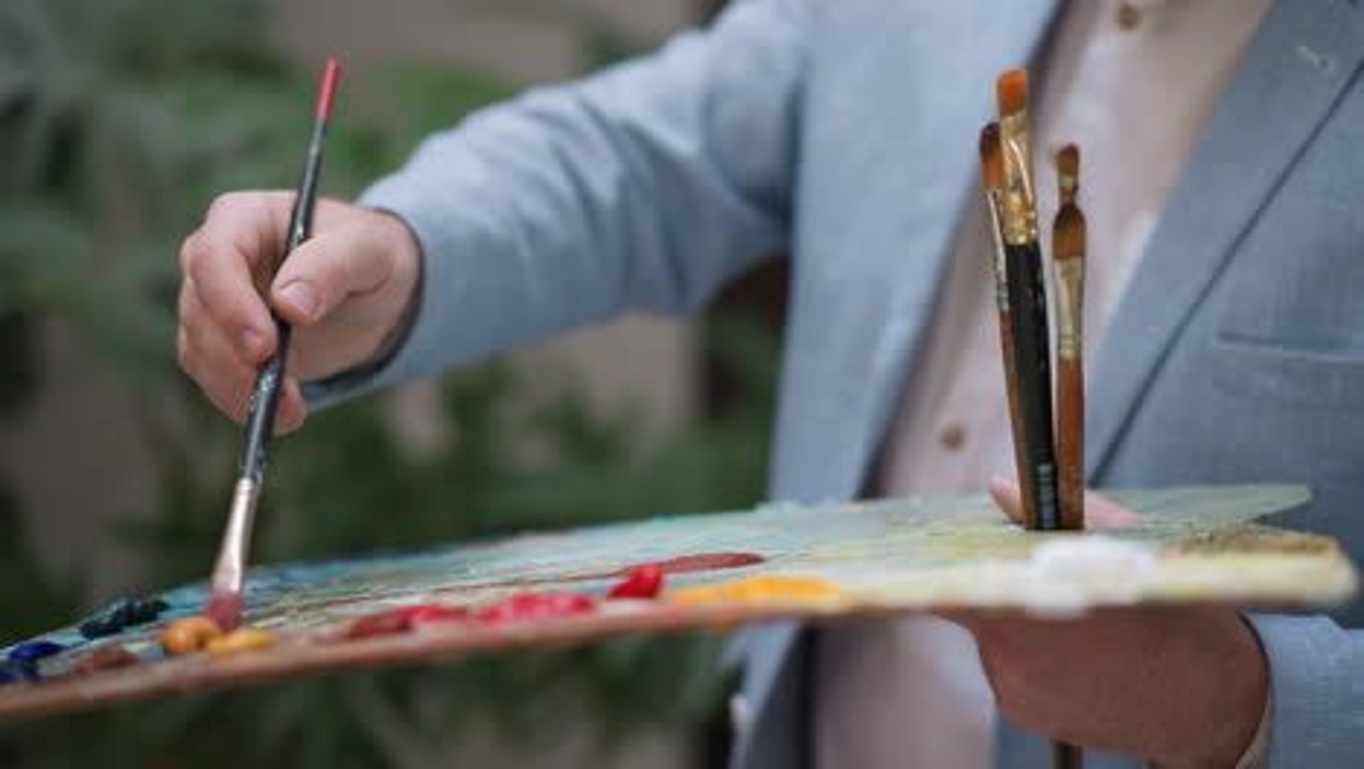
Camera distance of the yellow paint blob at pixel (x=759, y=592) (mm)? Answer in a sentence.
It's about 718 millimetres away.
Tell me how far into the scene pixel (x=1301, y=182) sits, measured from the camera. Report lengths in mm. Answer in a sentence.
Pixel (x=1301, y=182) sits about 980 millimetres away.
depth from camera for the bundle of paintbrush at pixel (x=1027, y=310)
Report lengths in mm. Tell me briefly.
Approximately 843 millimetres.
